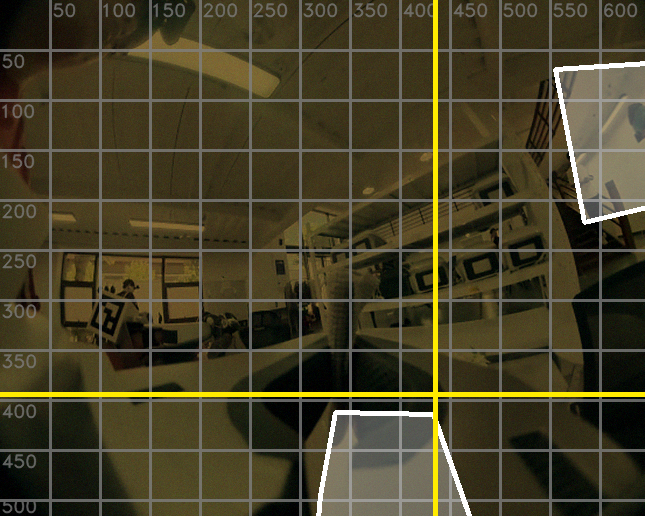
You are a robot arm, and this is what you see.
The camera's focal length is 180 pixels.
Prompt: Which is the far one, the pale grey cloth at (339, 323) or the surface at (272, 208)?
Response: surface at (272, 208)

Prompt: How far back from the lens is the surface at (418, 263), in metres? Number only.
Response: 1.26

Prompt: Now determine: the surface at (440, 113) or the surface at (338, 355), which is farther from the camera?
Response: surface at (440, 113)

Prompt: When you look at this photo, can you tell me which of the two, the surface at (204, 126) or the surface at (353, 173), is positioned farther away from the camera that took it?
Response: surface at (353, 173)

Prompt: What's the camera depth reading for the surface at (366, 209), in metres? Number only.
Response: 1.55

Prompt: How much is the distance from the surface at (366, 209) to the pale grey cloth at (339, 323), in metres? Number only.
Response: 1.59

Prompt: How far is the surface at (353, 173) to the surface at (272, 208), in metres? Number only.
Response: 1.76

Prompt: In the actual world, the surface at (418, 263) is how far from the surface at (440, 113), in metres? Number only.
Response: 1.63

